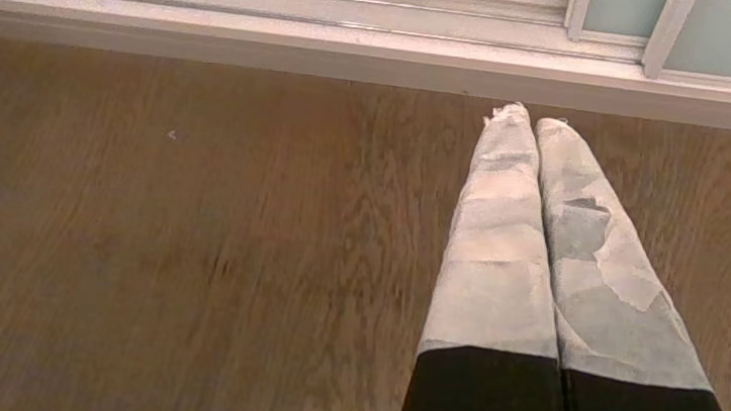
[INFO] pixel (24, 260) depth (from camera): 78.8 cm
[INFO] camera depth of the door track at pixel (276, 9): 80.2 cm
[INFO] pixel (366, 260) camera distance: 74.3 cm
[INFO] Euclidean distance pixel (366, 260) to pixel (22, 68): 51.3 cm
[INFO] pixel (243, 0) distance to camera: 81.2 cm
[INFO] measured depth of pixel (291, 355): 71.3 cm
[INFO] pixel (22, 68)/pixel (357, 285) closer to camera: pixel (357, 285)
